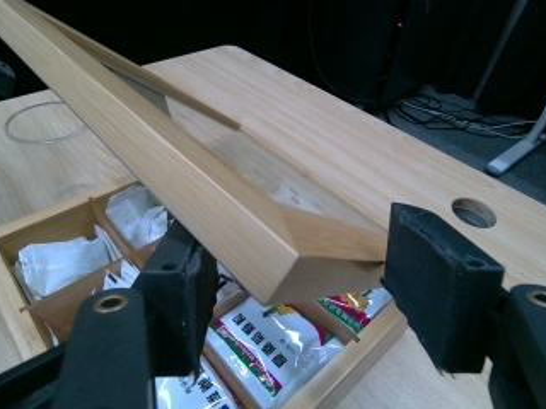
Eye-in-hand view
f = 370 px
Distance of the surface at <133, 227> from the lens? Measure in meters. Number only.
0.290
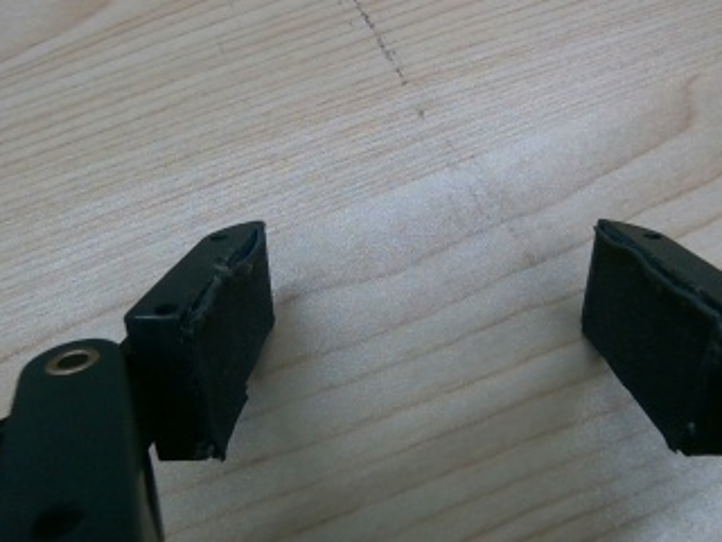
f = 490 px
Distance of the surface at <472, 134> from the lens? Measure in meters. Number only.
0.120
